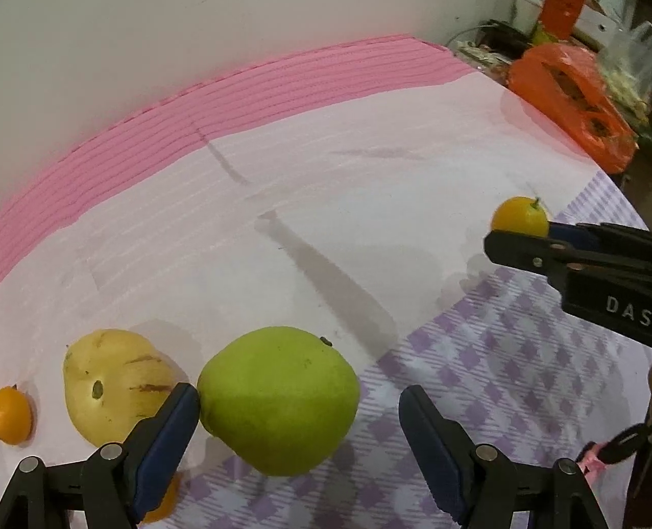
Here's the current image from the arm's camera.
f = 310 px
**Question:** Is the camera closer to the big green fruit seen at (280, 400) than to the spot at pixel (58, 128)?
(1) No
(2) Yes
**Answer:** (2)

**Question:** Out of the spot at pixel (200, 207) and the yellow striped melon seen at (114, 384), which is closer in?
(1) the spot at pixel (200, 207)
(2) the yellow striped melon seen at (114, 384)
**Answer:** (2)

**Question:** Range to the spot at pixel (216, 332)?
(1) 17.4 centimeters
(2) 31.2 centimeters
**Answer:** (1)

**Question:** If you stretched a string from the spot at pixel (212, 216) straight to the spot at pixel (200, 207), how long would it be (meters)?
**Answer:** 0.015 meters.

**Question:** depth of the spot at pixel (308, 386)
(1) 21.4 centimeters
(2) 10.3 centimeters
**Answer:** (2)

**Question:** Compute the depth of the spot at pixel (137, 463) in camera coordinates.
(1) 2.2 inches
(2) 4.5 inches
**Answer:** (1)

